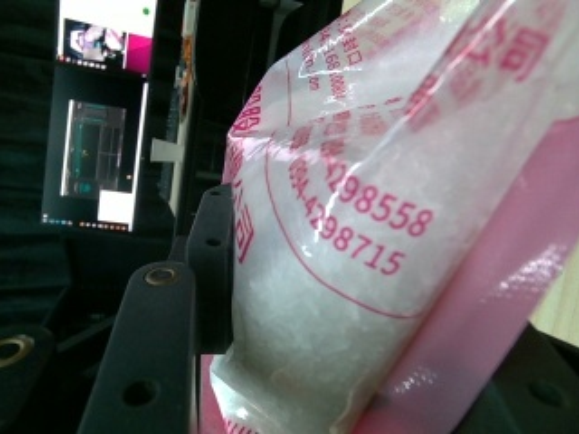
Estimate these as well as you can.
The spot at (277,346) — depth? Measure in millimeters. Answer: 75mm.
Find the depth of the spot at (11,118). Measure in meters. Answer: 1.600m.
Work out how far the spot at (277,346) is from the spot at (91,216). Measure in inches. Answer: 64.6in.
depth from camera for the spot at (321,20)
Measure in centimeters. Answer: 111.1cm.
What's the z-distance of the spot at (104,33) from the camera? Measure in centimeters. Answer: 144.2cm.
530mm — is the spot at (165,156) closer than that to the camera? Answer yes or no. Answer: No.
